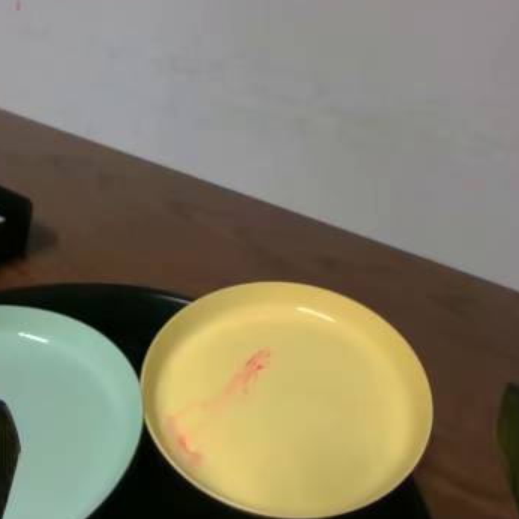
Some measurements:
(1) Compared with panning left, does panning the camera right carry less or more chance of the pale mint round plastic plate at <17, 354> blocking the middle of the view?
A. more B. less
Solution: B. less
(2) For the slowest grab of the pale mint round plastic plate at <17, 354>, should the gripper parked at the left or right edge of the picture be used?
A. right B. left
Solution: A. right
